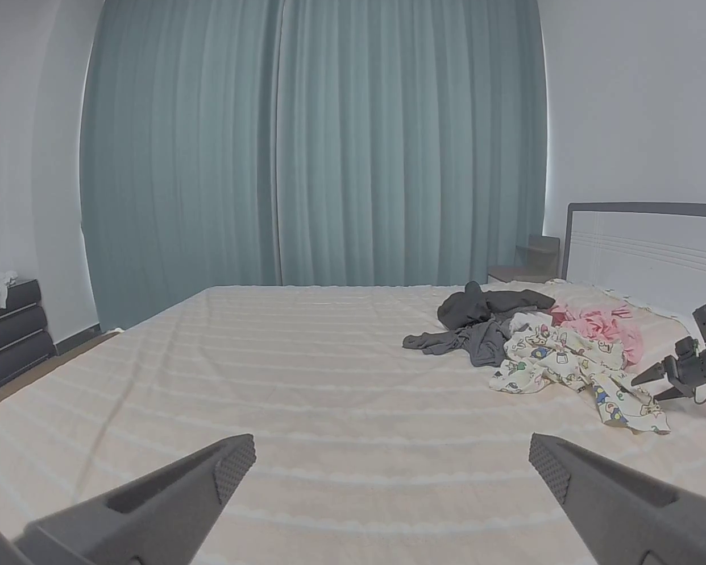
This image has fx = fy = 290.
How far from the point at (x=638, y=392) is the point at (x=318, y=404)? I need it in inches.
Approximately 25.3 in
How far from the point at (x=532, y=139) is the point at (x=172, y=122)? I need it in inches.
Approximately 92.1 in
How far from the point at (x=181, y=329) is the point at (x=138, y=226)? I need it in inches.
Approximately 55.4 in
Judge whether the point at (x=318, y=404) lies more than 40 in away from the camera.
No
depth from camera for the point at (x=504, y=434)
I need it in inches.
Approximately 16.2 in
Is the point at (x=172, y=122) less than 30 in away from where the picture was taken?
No
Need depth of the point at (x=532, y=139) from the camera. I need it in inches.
Approximately 61.0 in
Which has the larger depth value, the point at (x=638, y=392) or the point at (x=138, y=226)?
The point at (x=138, y=226)
